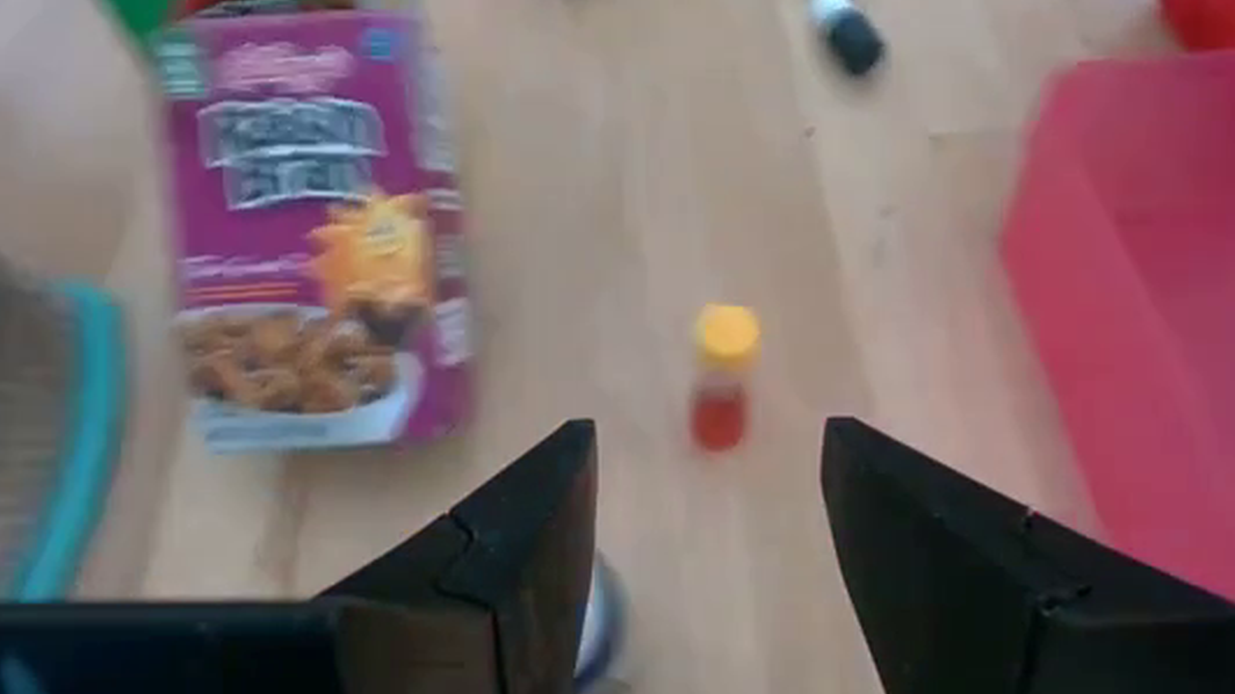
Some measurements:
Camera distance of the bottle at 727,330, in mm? Approximately 194 millimeters.
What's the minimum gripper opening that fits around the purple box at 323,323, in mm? I'd say 80 millimeters.
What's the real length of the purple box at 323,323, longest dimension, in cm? Approximately 12.0 centimeters.
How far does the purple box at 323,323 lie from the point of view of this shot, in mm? 214 millimeters from the camera.
